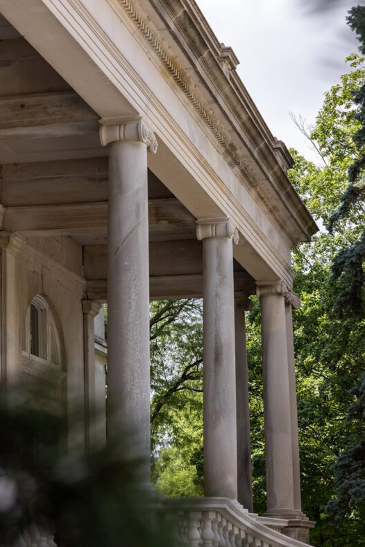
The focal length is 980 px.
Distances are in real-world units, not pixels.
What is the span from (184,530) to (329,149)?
64.8 metres

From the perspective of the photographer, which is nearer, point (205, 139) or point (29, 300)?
point (205, 139)

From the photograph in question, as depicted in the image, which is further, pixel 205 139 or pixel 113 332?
pixel 205 139

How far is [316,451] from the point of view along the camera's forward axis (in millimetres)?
55938

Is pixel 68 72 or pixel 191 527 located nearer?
pixel 191 527

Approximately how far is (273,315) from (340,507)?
7934 millimetres

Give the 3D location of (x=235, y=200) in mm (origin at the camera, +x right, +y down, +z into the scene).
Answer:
(1789, -2444, 32985)

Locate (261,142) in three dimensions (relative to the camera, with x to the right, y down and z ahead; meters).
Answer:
(2.78, -4.58, 34.26)

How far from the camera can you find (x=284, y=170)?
38.6 m

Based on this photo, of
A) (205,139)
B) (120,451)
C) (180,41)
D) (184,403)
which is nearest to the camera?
(120,451)

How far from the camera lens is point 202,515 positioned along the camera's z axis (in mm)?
24903

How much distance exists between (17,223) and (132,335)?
12.2 m

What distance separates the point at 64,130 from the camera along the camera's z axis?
81.8 ft

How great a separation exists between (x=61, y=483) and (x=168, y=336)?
6054 centimetres

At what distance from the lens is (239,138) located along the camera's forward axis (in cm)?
3208

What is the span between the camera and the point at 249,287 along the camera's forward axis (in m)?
42.8

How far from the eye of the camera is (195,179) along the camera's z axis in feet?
93.4

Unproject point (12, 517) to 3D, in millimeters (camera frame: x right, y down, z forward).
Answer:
(-425, 610, 2466)

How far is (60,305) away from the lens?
131 ft

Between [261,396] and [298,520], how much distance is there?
2370cm

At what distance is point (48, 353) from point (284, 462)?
10.2m

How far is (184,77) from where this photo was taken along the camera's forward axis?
2677 cm

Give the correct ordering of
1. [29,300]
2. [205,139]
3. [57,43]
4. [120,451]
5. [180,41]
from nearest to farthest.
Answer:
[120,451] < [57,43] < [180,41] < [205,139] < [29,300]
